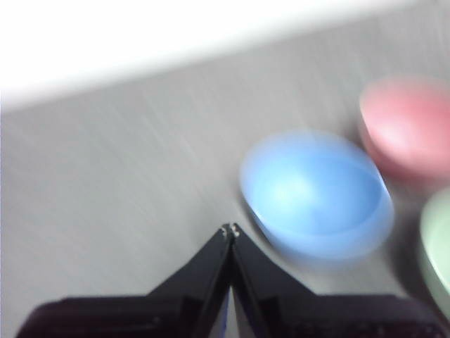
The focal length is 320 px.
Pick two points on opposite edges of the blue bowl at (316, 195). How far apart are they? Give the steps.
Actual size ≈ 15.3 cm
Edges: (244, 195), (389, 195)
Size in pixels = 389 - 244 = 145 px
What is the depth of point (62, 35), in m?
0.68
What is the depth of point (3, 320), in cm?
34.7
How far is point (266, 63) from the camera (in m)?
0.72
